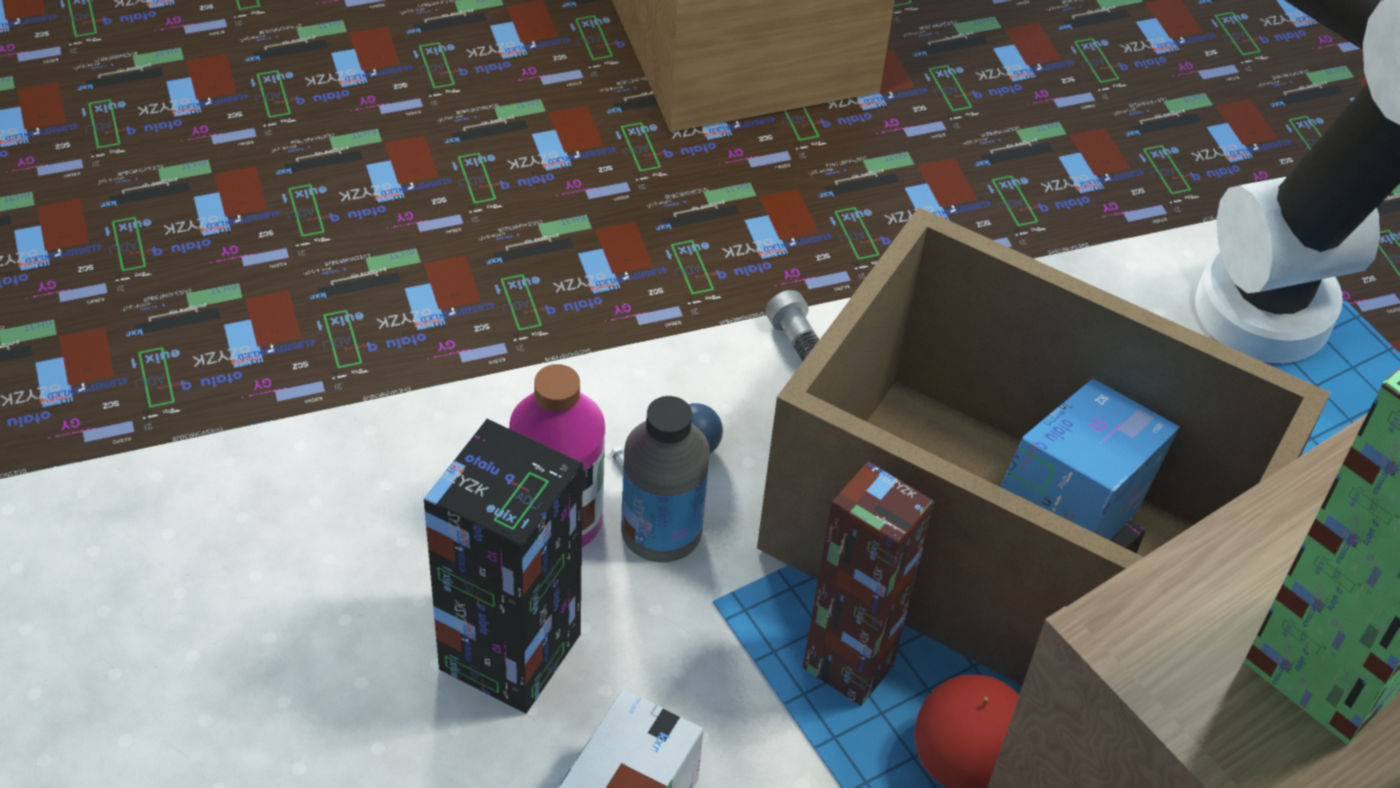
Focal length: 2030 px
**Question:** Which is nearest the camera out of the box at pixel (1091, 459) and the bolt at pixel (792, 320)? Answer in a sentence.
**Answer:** The box is nearer the lens.

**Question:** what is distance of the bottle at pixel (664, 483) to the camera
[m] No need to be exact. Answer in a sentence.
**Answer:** It's about 1.3 m away.

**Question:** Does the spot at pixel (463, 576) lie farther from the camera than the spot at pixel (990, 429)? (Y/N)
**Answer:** N.

